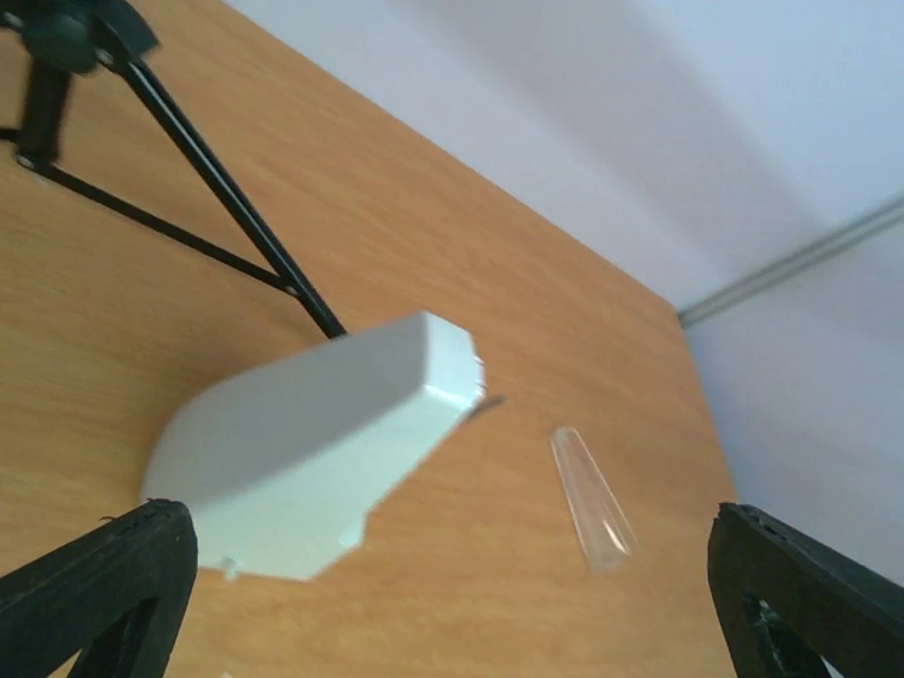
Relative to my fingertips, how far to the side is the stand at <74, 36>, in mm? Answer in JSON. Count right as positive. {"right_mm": -164}
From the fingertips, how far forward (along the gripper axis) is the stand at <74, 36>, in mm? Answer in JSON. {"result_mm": 193}
